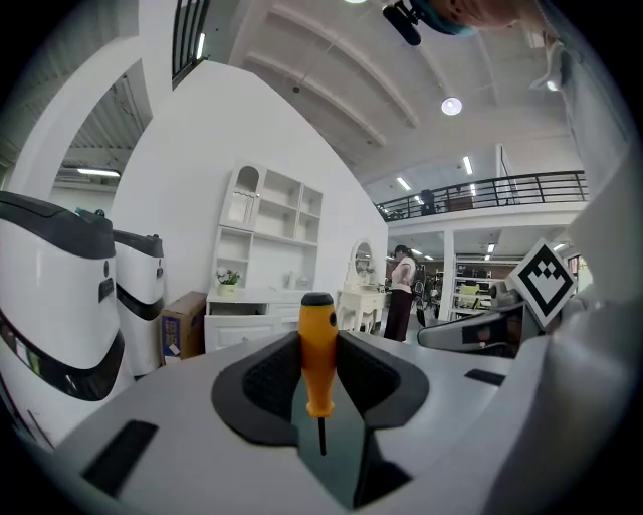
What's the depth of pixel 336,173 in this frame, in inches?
84.3 inches
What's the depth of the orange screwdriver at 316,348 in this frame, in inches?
3.8 inches
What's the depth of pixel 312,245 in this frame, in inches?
64.4 inches
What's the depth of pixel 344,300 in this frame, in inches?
80.5 inches
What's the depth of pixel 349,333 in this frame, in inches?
3.9 inches
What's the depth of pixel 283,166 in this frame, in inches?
64.0 inches
